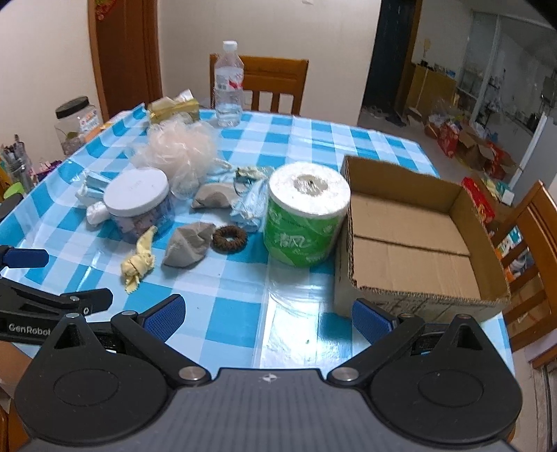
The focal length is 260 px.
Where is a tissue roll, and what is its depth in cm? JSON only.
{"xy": [308, 195], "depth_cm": 28.6}
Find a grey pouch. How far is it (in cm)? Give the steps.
Location: (190, 240)
Edges: (180, 267), (196, 222)
Apparent span = √((196 − 180)² + (267 − 222)²) = 48 px
Physical span ≈ 6.2 cm
Depth = focal length × physical span / apparent span = 260 × 6.2 / 48 = 33.6 cm
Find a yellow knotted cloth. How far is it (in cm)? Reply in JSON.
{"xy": [136, 266], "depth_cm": 29.6}
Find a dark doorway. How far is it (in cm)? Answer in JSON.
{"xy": [379, 68], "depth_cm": 301.0}
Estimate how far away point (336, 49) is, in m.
1.61
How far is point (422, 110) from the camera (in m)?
2.97
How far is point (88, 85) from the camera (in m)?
1.07
